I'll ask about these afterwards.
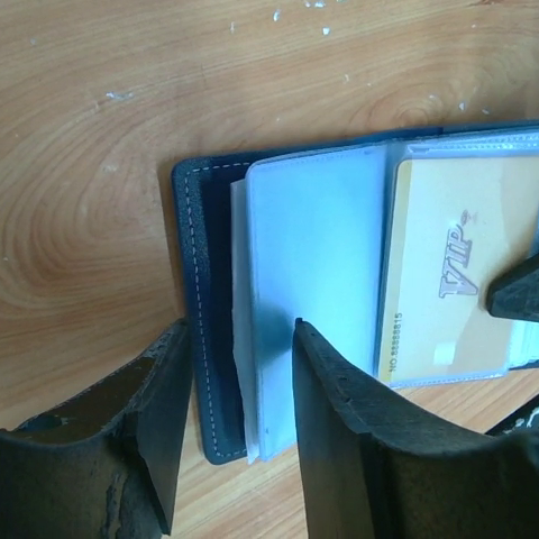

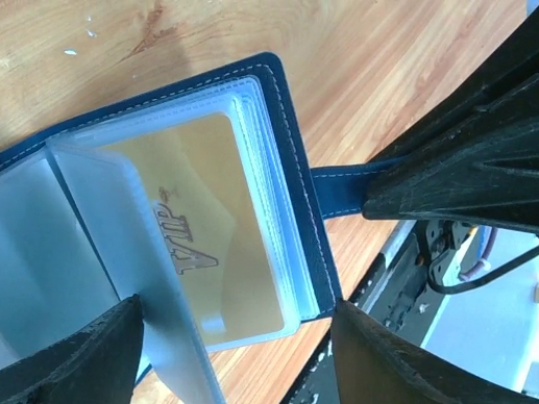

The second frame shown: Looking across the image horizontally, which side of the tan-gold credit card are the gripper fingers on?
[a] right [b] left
a

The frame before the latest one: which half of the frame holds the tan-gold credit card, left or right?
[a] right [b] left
a

